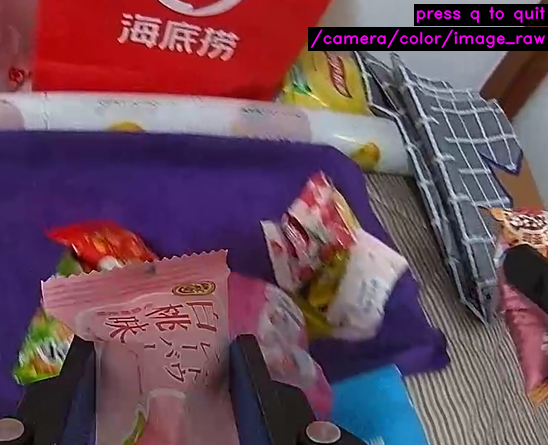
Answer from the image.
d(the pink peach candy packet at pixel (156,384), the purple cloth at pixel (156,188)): 23.8 cm.
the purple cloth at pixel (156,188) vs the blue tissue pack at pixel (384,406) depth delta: 10.0 cm.
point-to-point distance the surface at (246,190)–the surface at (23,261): 18.8 cm.
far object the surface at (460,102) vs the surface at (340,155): The surface at (460,102).
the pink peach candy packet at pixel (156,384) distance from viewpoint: 11.4 cm.
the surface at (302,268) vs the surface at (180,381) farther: The surface at (302,268).
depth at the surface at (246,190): 37.3 cm.
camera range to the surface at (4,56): 31.6 cm.
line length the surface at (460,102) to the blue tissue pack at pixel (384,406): 46.8 cm.
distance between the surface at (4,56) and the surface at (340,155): 31.5 cm.
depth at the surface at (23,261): 24.8 cm.
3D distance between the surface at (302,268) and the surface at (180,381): 20.9 cm.
